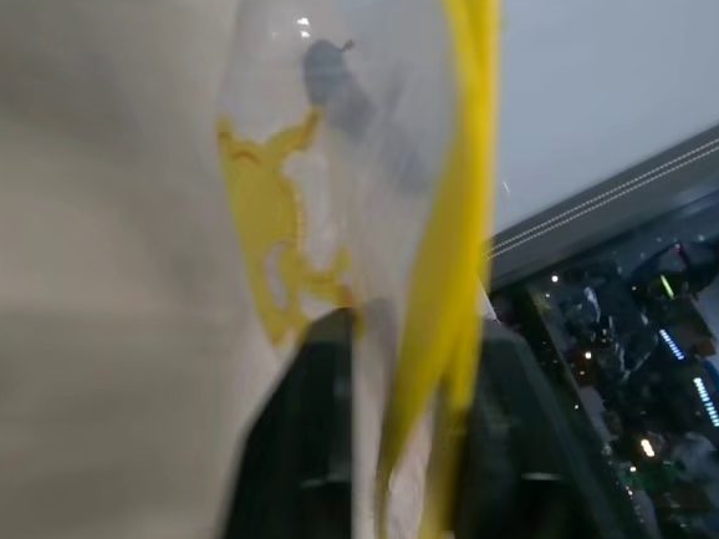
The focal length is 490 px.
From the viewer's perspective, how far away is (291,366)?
0.074 meters

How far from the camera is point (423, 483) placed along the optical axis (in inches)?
2.76

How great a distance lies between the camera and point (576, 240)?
0.779 meters

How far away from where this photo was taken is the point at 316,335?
0.079m

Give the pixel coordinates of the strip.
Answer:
(454, 284)

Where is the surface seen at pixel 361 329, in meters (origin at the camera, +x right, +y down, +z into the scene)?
(0.000, 0.011, 0.089)

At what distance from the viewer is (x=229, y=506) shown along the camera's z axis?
0.061 meters

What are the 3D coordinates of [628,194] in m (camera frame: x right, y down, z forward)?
(0.437, -0.121, 0.800)

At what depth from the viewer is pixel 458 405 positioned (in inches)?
2.55

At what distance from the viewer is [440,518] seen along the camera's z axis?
0.068 metres

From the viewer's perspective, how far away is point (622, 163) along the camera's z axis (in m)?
0.813
